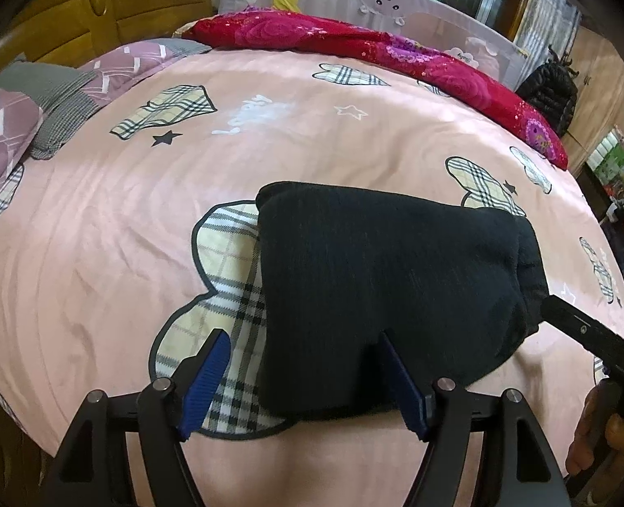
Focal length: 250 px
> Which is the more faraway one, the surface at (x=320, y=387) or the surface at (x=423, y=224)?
surface at (x=423, y=224)
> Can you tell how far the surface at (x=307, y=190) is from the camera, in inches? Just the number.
6.8
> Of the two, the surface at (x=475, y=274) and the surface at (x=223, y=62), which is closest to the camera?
surface at (x=475, y=274)
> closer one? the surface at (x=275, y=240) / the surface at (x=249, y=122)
surface at (x=275, y=240)
